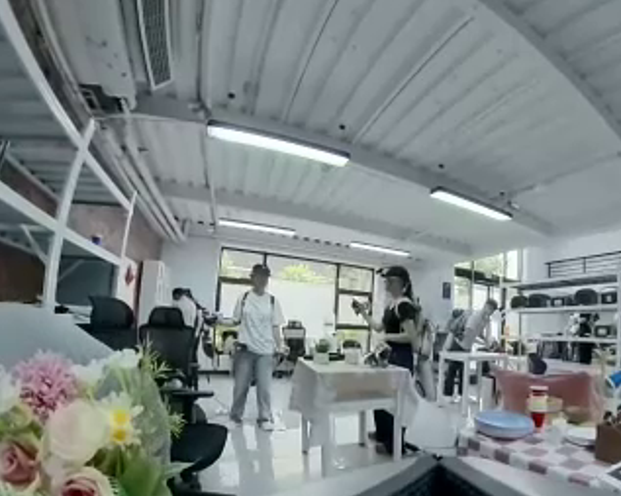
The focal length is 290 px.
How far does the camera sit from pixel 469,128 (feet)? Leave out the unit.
8.7
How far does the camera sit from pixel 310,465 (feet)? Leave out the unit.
6.7
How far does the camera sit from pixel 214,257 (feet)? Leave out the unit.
20.3
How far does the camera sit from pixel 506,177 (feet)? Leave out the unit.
10.6
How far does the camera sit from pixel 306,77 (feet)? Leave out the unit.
8.3
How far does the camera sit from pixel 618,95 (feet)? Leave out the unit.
4.9
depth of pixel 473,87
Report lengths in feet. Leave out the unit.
7.1
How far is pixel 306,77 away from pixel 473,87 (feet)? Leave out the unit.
4.5
